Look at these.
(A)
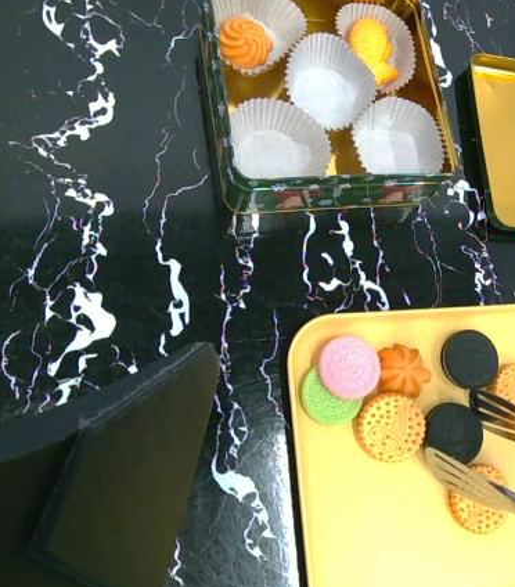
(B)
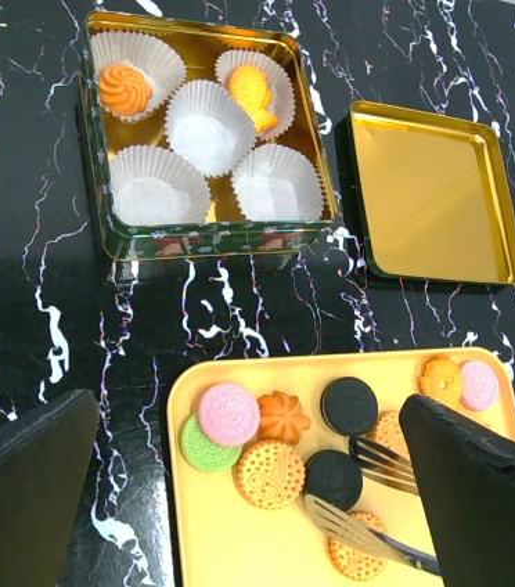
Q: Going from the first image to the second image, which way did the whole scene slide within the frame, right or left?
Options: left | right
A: left
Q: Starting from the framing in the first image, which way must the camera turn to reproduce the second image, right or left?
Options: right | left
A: right
